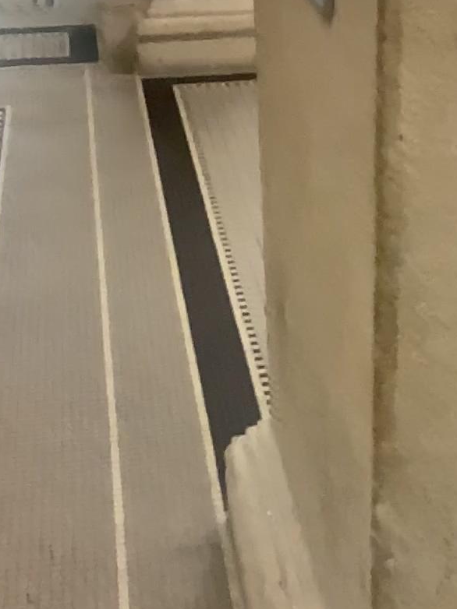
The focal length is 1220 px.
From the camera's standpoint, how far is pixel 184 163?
417 cm

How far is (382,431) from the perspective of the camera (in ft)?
4.29

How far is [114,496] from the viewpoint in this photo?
2532 millimetres

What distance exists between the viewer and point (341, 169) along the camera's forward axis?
4.23 feet

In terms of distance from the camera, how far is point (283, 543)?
1919mm

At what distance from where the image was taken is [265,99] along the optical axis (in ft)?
5.94

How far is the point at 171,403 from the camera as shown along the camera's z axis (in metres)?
2.85

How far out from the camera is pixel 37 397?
291cm

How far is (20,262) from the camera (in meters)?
3.58
